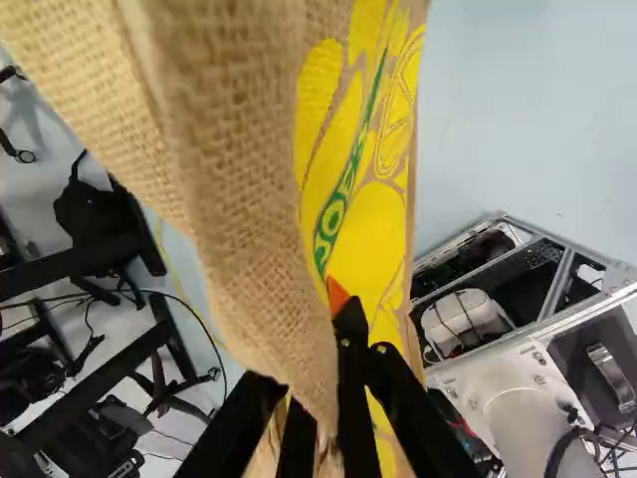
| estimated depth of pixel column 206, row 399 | 151.2 cm |
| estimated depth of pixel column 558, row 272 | 44.7 cm |
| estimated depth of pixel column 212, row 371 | 135.9 cm |
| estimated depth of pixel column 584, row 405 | 42.6 cm |
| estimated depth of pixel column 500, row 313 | 52.1 cm |
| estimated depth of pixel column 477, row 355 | 42.2 cm |
